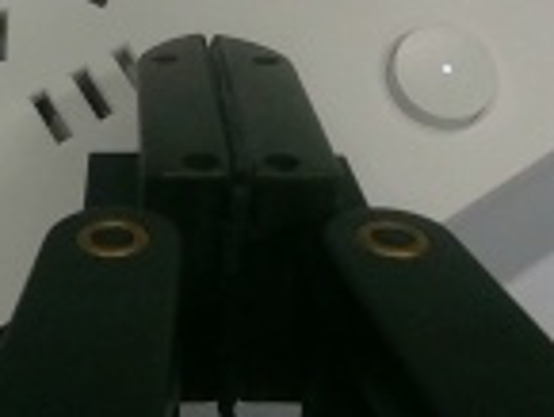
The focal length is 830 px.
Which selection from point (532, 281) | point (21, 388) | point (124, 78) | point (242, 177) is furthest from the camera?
point (532, 281)

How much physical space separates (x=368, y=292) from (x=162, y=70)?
38 millimetres

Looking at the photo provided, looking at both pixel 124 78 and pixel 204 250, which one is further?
pixel 124 78

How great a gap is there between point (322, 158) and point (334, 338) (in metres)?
0.018

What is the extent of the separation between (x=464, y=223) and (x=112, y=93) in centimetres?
6.7

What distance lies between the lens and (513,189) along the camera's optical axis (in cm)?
15.0

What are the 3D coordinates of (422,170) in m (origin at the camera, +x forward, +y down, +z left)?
(0.114, -0.005, -0.019)

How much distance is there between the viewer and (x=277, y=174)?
0.082 meters

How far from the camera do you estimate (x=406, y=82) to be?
0.377 ft

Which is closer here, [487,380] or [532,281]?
[487,380]

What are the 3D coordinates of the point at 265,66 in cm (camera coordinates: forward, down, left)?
(9.7, -1.7, 0.2)

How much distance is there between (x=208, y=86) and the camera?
3.66 inches

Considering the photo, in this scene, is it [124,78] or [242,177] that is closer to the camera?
[242,177]

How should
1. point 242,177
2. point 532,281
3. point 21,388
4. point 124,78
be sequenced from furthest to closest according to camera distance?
point 532,281 > point 124,78 > point 242,177 > point 21,388

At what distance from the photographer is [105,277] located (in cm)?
7.1

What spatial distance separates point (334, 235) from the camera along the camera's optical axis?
0.080m

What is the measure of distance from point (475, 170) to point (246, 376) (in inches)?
1.79

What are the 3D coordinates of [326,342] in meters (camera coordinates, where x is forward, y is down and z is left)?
(0.080, 0.012, -0.004)

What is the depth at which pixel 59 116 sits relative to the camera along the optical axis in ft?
0.358

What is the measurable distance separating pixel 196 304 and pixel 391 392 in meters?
0.025

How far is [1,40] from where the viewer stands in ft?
0.368

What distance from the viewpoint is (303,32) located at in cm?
11.6
